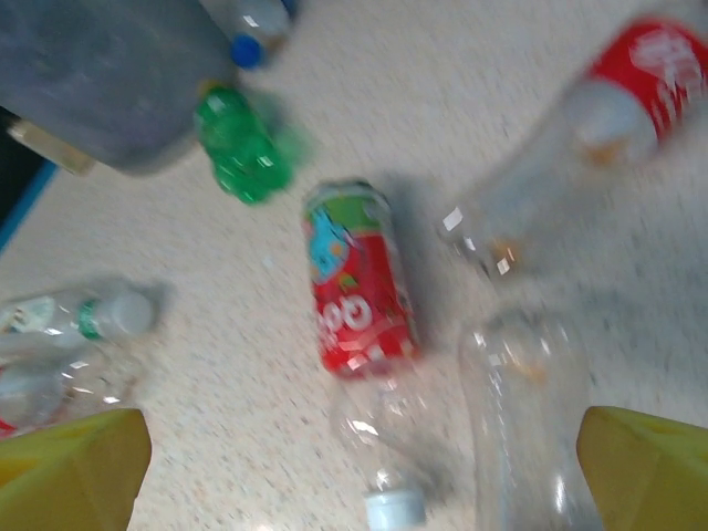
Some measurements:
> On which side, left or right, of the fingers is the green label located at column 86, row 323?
That's left.
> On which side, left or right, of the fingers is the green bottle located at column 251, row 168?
That's left.
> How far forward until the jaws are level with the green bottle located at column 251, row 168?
Looks like 298 millimetres.
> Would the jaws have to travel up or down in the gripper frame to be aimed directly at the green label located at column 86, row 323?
It's down.
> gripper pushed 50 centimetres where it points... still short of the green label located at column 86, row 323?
no
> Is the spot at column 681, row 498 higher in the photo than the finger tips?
No.
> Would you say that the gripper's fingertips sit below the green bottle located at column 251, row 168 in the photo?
Yes.
